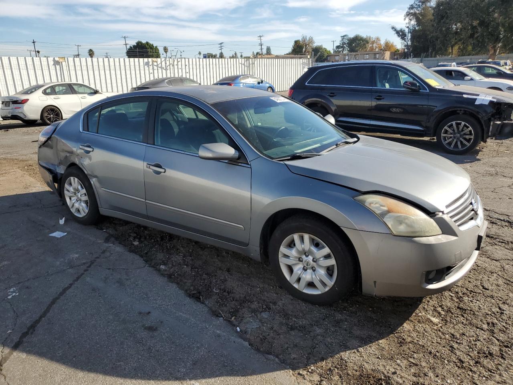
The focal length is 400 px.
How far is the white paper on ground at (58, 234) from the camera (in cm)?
469.9
